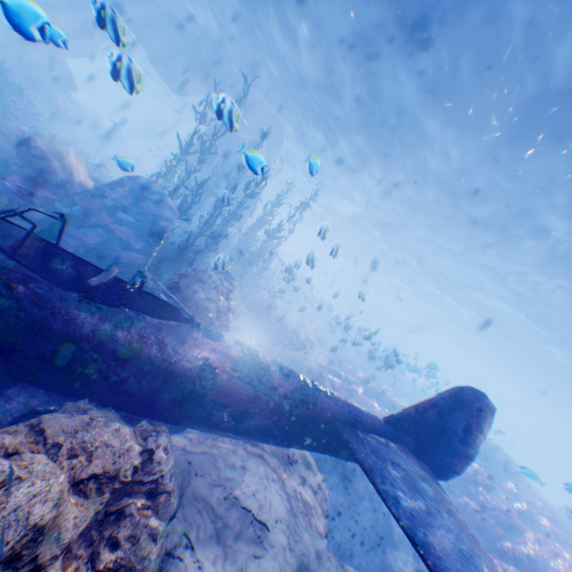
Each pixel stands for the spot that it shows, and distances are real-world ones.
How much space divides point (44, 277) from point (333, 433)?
4.12 metres

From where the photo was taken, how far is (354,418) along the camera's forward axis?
4.21 metres

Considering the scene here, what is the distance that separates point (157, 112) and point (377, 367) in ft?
235

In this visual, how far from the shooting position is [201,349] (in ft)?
11.5

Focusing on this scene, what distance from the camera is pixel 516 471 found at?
16562mm

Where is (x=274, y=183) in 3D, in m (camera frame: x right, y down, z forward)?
(-1.71, -15.67, 43.78)

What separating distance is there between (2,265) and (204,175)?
883 inches

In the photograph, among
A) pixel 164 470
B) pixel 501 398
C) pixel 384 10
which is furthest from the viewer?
pixel 501 398

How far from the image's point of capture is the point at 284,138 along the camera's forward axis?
26.3 metres

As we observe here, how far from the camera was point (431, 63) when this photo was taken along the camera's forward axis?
425 inches

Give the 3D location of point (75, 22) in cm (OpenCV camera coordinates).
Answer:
(-1504, -1881, 2044)

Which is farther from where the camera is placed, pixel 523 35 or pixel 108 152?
pixel 108 152

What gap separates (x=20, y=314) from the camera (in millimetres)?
2920

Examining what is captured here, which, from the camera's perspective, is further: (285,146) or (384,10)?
(285,146)

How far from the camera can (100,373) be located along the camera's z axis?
3.19m

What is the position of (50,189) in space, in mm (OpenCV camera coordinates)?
(-6411, -2615, 7785)

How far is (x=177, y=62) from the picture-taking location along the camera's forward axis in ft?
75.9

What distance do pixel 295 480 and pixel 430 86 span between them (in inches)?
569

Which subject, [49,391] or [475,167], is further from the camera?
[475,167]

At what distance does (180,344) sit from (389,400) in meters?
18.3

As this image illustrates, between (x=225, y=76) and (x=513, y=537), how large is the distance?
31.1m

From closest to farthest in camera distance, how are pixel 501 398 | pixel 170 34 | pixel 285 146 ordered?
pixel 170 34, pixel 285 146, pixel 501 398

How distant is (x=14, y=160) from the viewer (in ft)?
26.8
